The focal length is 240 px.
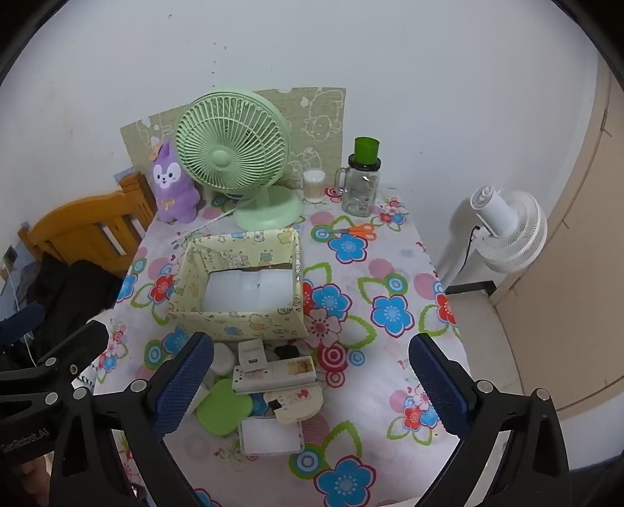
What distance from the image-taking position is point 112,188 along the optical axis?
1.780 feet

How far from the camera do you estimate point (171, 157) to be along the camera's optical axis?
1.563 feet

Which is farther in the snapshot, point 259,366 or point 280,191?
point 280,191

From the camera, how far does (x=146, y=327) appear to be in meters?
0.382

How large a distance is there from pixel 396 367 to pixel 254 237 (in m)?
0.314

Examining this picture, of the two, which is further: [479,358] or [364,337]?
[479,358]

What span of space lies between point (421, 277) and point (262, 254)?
0.314 metres

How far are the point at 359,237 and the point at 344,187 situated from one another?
0.393 ft

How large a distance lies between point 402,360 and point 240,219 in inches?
18.11

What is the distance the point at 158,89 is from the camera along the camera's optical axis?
1.207 ft

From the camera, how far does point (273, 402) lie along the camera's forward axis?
0.943ft

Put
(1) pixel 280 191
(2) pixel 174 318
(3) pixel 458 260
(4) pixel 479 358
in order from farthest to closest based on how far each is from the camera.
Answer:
(4) pixel 479 358, (3) pixel 458 260, (1) pixel 280 191, (2) pixel 174 318

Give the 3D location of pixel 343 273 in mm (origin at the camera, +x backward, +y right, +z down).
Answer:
(-458, 65, 12)

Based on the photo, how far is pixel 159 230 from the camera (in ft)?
1.833

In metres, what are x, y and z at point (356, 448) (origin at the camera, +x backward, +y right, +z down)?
(-0.263, 0.066, 0.256)

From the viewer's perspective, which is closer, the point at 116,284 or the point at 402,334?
the point at 402,334

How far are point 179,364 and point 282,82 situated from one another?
1.862 feet

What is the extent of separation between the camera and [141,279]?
45.7 centimetres

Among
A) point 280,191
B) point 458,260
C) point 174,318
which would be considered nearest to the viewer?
point 174,318

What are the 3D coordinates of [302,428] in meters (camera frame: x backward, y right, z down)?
(-0.285, -0.010, 0.229)

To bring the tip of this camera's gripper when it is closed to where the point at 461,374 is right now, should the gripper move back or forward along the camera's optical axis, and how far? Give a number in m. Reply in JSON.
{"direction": "back", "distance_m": 0.061}

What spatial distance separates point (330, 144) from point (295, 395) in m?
0.557

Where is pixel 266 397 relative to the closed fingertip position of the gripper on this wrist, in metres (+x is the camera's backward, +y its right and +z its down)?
(-0.168, -0.061, 0.147)

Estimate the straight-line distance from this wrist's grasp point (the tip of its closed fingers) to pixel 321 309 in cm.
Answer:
28.3

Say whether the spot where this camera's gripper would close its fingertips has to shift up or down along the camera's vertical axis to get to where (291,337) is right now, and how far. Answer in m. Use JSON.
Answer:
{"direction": "down", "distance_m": 0.072}

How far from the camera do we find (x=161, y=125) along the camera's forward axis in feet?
1.457

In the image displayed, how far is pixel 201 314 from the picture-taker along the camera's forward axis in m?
0.297
